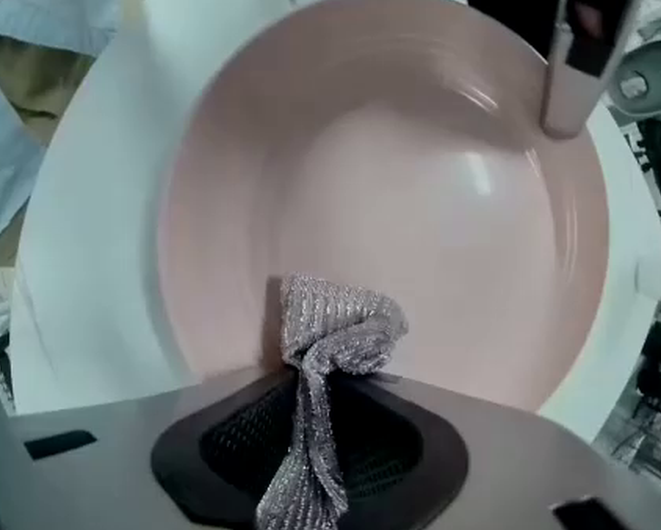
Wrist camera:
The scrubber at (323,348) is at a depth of 4.0 inches.
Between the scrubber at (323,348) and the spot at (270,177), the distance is 3.2 inches.
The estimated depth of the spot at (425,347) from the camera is 5.0 inches.
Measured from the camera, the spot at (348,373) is 3.8 inches away.
